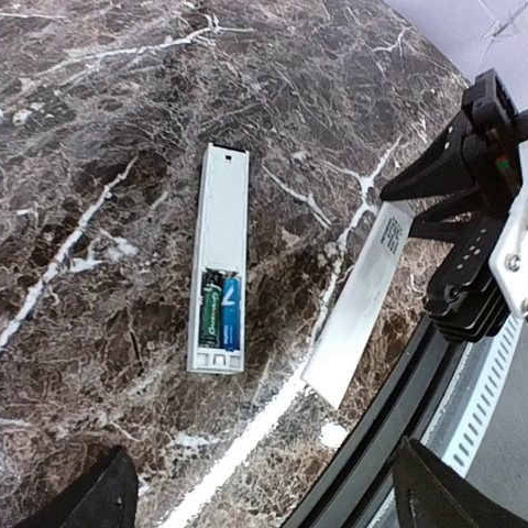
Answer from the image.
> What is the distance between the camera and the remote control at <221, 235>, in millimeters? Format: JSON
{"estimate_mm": 227}
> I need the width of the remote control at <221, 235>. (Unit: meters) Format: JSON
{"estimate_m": 0.031}
